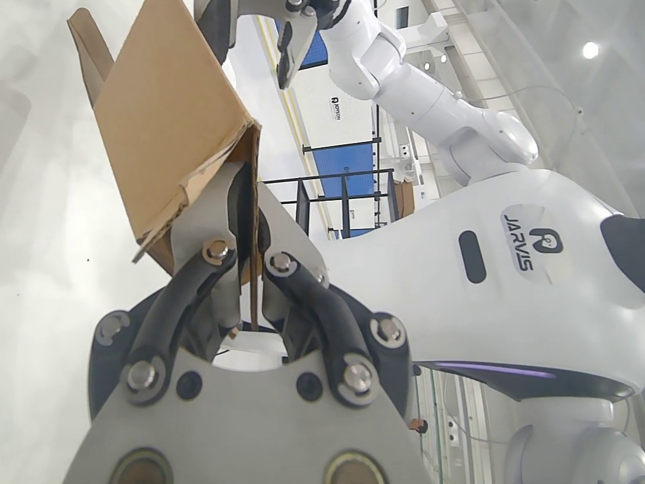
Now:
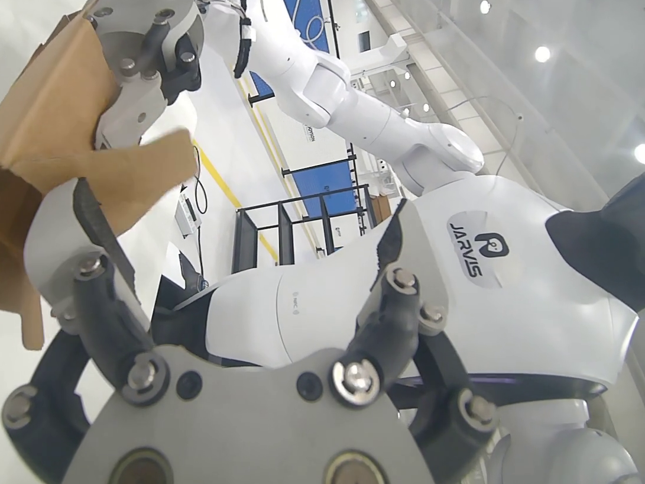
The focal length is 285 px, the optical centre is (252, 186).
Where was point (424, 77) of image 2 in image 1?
[461, 61]
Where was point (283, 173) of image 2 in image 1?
[303, 150]
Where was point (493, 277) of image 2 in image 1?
[544, 273]
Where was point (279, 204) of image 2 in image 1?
[299, 180]
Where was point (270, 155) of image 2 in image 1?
[293, 131]
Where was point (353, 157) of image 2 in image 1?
[377, 139]
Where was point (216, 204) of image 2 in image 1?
hidden
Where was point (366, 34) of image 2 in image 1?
[405, 9]
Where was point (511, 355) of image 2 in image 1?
[550, 350]
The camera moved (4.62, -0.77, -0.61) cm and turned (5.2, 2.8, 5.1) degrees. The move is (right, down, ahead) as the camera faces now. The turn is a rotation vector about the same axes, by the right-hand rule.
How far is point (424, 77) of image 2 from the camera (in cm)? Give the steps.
Same point in image 1: (461, 61)
Lens distortion: too large to triangulate
Depth by eye ≈ 482.5 cm
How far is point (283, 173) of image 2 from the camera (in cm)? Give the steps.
Same point in image 1: (303, 150)
Lens distortion: small
Corrected for the turn = (303, 150) rotated by (-5.2, -2.8, -5.1) degrees = (286, 172)
Disparity in x = 286 − 283 = 3 px, too small to triangulate
Depth by eye ≈ 394.9 cm
